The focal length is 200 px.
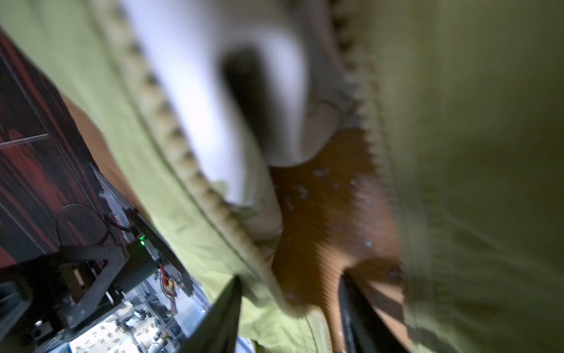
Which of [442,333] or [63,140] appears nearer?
[442,333]

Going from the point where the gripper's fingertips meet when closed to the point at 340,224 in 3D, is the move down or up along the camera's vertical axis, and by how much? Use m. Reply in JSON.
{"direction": "up", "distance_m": 0.031}

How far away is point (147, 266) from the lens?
0.319 meters

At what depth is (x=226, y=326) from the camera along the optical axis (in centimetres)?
7.2

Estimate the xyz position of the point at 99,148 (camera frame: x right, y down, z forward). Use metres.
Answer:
(-0.327, -0.042, 0.340)

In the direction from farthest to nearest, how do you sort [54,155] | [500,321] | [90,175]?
[90,175] > [54,155] > [500,321]

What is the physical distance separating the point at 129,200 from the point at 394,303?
1.422ft

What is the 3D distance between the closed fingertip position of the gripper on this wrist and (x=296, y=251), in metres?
0.020

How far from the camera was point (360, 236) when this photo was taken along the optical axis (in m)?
0.080

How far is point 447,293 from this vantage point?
64 mm

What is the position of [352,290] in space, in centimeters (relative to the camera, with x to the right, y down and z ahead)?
(2.6, 4.4, 8.0)

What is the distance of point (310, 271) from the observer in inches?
4.33

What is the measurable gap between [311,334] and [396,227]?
4.07 inches

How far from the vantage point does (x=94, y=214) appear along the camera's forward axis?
0.521 meters

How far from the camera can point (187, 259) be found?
0.094 metres

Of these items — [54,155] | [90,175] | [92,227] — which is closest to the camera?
[54,155]

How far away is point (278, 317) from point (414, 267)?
91mm

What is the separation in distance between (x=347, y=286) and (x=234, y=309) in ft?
0.158

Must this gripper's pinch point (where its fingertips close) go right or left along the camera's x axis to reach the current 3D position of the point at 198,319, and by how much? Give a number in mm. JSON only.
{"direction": "left", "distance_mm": 171}

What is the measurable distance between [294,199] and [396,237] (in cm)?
4.4

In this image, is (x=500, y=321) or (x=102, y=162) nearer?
(x=500, y=321)

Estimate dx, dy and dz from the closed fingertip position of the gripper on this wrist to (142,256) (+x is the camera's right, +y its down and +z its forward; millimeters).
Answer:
(-229, 72, 218)

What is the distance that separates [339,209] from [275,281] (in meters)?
0.047

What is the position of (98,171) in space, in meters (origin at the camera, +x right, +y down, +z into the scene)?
(-0.438, -0.007, 0.455)

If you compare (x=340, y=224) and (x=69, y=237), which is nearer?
(x=340, y=224)

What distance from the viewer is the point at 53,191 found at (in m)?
0.446

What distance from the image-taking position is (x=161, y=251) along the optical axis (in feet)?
0.977
